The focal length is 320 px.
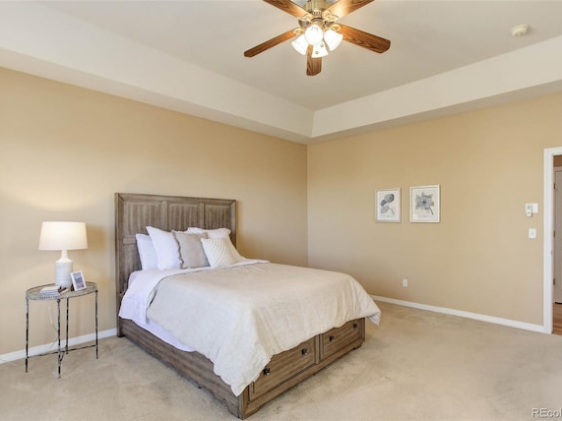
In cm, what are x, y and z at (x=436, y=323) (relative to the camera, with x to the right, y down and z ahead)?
(189, 137, 394)

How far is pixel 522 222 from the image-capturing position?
3.79 m

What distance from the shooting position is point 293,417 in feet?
6.95

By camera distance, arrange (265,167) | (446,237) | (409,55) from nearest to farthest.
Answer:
(409,55)
(446,237)
(265,167)

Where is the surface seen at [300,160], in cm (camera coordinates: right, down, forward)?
(36, -91, 591)

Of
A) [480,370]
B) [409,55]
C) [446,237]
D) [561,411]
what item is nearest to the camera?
[561,411]

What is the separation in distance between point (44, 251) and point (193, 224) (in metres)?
1.59

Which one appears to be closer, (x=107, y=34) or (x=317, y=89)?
(x=107, y=34)

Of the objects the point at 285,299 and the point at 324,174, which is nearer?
the point at 285,299

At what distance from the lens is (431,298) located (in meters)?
4.50

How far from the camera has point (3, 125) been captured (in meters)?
2.92

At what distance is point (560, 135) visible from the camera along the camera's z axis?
354 cm

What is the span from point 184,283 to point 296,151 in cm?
367

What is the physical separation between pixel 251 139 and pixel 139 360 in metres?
3.38

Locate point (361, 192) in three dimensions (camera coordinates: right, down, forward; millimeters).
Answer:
(1307, -295, 5252)

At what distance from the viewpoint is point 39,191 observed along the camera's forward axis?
10.2ft

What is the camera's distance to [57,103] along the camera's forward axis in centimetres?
322

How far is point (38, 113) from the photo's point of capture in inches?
123

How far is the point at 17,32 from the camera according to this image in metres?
2.64

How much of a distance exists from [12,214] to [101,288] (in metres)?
1.10

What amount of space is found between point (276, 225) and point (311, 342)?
2929mm

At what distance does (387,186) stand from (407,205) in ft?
1.40

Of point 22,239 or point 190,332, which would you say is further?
point 22,239
